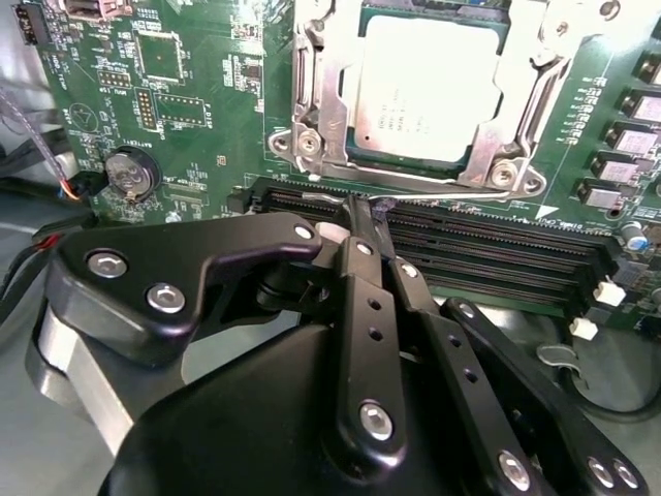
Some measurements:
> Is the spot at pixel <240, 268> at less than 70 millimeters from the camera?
Nope.
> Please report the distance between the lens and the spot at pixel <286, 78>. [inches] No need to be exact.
It's about 6 inches away.
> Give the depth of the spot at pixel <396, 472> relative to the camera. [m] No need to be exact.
0.06 meters, roughly.
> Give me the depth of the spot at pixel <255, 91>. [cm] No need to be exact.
Around 15 centimeters.
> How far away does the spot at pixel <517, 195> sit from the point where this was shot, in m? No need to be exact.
Around 0.15 meters.
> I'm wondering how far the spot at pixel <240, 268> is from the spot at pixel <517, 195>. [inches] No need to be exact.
Somewhere around 4 inches.
